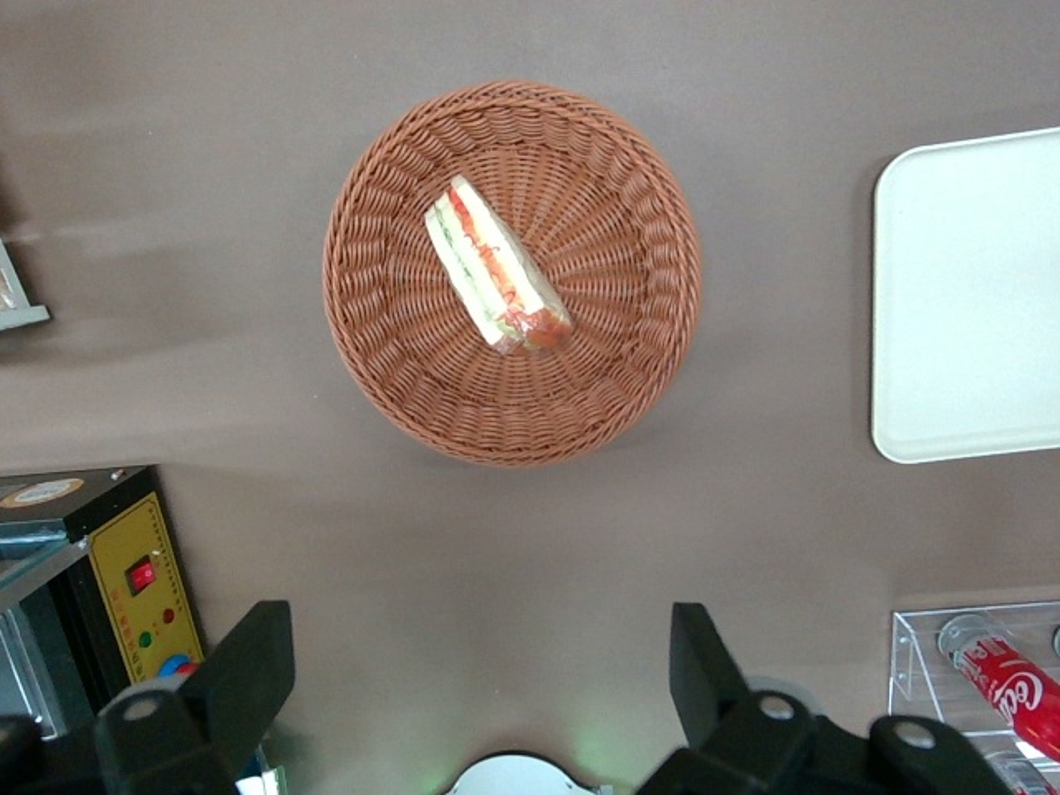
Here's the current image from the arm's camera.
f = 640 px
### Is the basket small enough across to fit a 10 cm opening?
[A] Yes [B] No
B

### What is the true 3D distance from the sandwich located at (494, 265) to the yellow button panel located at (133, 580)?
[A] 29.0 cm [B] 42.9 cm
B

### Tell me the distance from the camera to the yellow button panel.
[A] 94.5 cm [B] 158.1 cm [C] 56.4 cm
C

